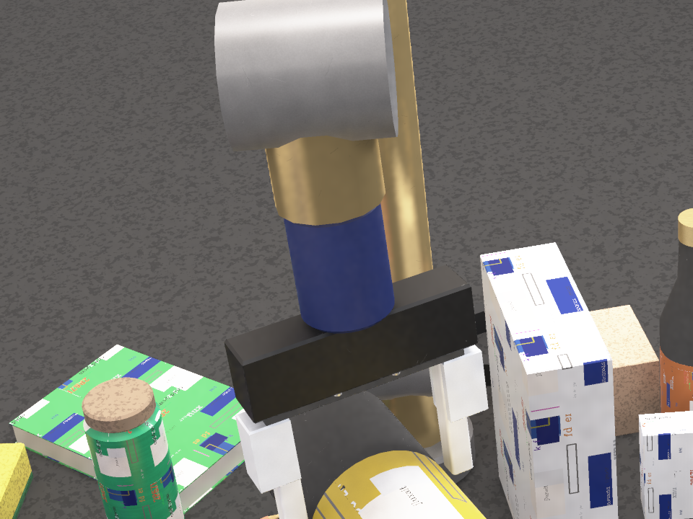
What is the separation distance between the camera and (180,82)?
2.06 m

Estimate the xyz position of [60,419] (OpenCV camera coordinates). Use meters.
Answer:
(-0.257, 0.144, 1.402)

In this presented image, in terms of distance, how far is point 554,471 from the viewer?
1094mm

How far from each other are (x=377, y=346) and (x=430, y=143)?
1033 millimetres

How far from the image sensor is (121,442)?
3.918ft

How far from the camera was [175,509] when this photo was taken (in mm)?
1253

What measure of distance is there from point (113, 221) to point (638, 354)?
2.270 feet

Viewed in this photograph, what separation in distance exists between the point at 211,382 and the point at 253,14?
2.410 feet

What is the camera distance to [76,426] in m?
1.39

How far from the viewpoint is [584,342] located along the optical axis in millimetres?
1072

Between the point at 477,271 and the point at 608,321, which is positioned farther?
the point at 477,271

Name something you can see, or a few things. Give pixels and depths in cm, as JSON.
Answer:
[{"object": "jar", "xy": [131, 451], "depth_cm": 120.0}]

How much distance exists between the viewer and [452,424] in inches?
34.15

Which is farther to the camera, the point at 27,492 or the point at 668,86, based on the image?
the point at 668,86

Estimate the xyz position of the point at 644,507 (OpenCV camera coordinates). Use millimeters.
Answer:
(234, 195, 1223)

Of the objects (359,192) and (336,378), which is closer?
(359,192)

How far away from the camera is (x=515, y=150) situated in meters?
1.79

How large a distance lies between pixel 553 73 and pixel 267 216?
453 millimetres
